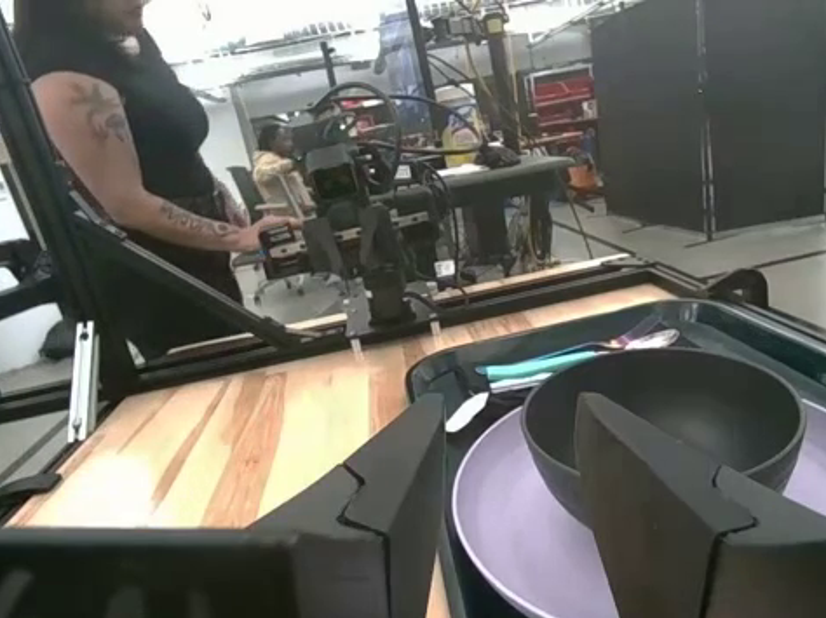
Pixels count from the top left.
Q: What move in the plane normal to the approach direction makes the tool tip face the lavender plate at x=530, y=547 head-on? Measure in inches.
A: right 1.3in; down 7.7in
Q: Depth of the lavender plate at x=530, y=547 from the viewer? Measure in inches.
A: approx. 13.5in
